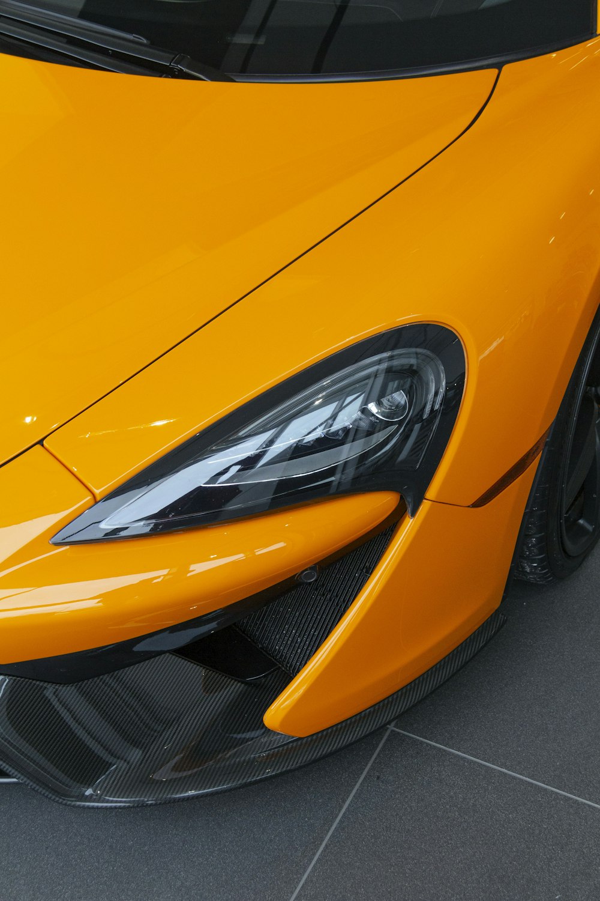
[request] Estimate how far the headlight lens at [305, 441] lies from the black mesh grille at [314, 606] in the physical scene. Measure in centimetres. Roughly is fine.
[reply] 25
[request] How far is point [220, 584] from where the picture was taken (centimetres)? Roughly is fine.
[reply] 144
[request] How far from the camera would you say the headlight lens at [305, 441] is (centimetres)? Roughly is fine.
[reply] 148
